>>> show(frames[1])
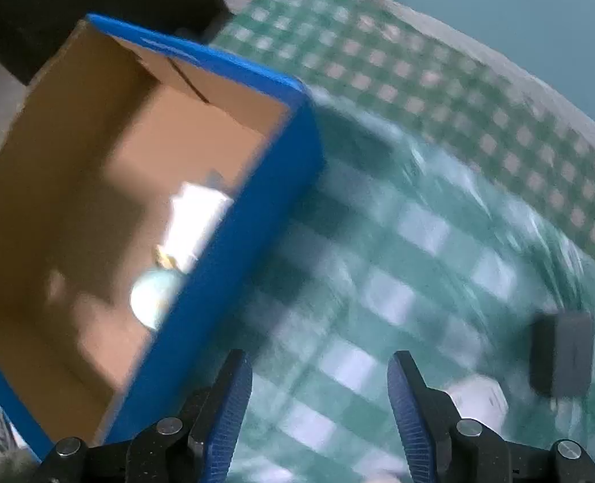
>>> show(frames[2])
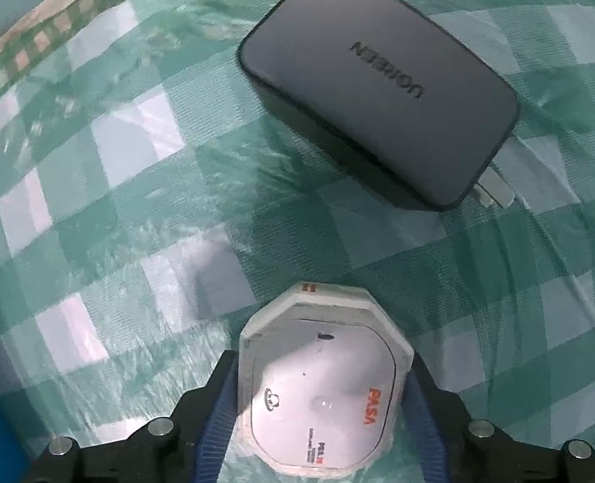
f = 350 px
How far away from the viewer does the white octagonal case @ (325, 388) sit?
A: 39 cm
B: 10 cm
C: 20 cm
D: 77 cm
B
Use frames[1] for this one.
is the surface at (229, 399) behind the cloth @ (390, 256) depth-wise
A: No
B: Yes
A
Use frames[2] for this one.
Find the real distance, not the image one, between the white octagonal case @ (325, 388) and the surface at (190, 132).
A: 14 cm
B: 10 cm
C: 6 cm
B
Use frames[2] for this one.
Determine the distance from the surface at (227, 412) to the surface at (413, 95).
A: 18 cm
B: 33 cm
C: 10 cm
C
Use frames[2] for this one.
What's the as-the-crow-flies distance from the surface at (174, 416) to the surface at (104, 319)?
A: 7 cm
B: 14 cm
A
